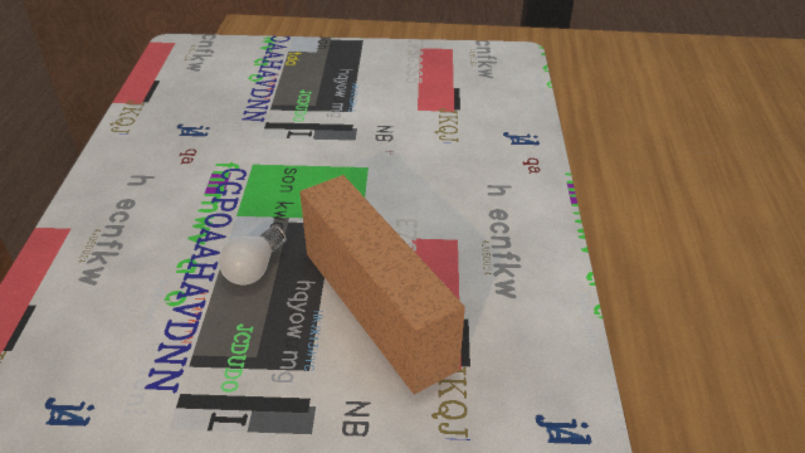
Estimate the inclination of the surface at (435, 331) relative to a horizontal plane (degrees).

90

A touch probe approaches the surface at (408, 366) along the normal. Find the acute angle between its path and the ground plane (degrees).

0

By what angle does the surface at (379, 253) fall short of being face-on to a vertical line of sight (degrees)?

0

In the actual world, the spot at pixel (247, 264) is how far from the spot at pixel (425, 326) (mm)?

117

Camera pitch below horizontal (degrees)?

42

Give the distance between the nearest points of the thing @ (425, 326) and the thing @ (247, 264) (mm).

11

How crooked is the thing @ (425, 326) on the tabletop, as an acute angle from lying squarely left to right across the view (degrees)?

58

